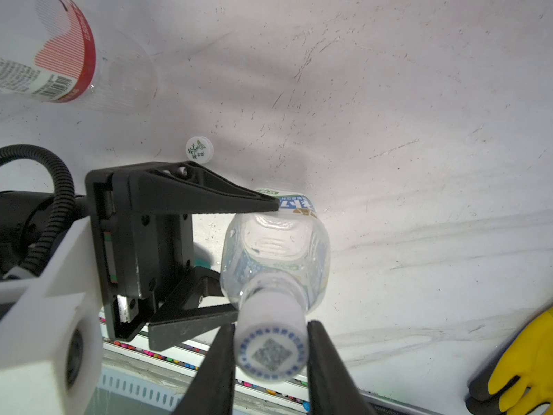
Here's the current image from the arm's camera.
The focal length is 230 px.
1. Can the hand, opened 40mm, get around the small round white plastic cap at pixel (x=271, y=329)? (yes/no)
yes
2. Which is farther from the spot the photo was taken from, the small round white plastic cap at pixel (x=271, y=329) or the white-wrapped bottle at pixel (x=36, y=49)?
the white-wrapped bottle
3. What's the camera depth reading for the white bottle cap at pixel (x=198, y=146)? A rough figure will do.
268mm
